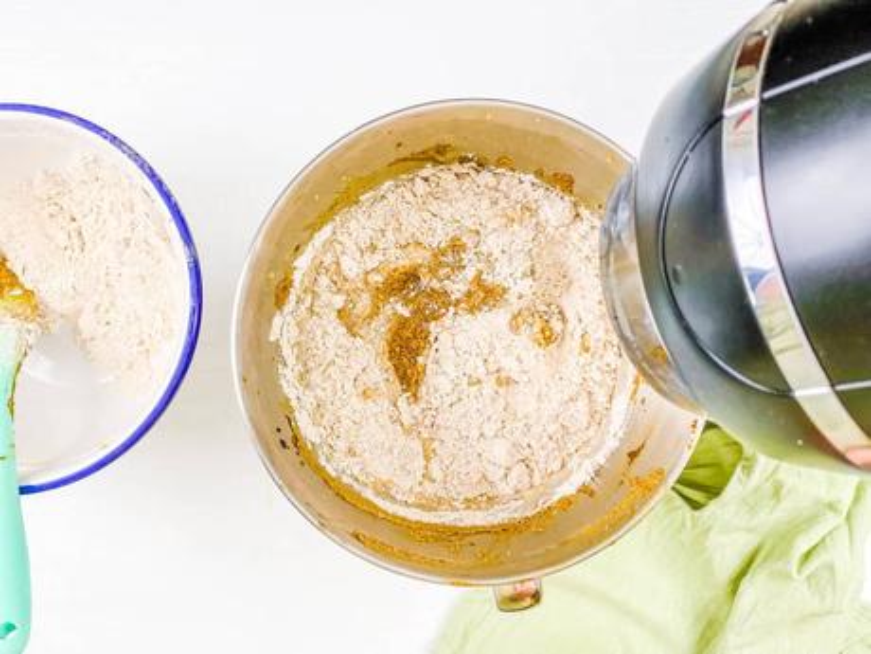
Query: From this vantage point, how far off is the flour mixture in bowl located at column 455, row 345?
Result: 81.5 cm
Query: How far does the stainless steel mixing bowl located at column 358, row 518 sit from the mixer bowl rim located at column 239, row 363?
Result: 9.2 cm
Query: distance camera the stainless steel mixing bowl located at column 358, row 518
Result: 79.5 cm
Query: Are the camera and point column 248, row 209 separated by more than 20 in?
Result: yes
